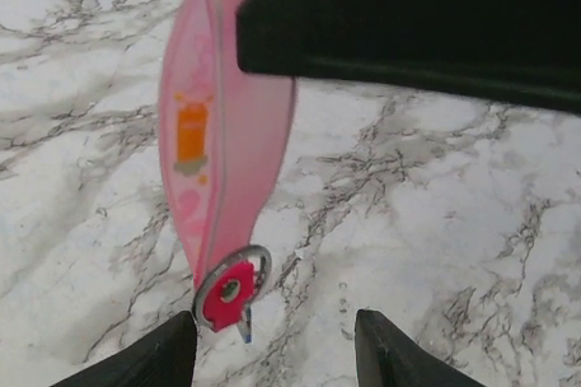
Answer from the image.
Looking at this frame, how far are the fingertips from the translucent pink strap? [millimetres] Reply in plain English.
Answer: I'd put it at 67 mm.
